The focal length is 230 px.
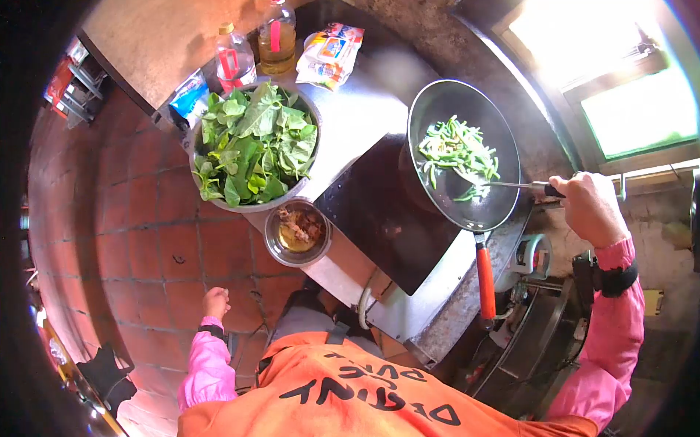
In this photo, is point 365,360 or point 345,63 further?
point 345,63

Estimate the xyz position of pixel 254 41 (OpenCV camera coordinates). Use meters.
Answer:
(-0.300, -0.532, 0.480)

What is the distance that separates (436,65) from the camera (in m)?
0.54

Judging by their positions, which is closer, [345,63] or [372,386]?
[372,386]

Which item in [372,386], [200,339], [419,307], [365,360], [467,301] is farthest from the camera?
[419,307]

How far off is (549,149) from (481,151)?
0.896 ft

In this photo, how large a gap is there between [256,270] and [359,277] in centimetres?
85.0

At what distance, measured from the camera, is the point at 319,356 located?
0.27 metres

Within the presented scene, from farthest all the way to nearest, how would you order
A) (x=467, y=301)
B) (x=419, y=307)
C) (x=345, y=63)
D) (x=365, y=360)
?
(x=419, y=307), (x=467, y=301), (x=345, y=63), (x=365, y=360)

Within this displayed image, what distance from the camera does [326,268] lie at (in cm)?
59.0

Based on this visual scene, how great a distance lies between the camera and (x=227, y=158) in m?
0.42

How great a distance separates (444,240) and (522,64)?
1.860ft

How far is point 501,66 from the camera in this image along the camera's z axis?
39.9 cm

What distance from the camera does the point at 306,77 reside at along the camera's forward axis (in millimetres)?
474

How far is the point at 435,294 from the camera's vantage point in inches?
26.41

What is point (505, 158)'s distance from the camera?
19.32 inches

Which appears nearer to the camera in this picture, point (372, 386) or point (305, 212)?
point (372, 386)

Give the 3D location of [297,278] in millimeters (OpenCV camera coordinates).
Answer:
(-301, 337, 1234)

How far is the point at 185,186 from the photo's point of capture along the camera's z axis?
1.10 meters

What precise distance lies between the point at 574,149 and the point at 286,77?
3.050 ft

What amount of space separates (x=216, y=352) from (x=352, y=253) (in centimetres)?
42.0

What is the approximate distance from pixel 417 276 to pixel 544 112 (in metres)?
0.60

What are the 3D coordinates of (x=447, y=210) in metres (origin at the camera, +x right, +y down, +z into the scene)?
(0.214, -0.018, 0.468)
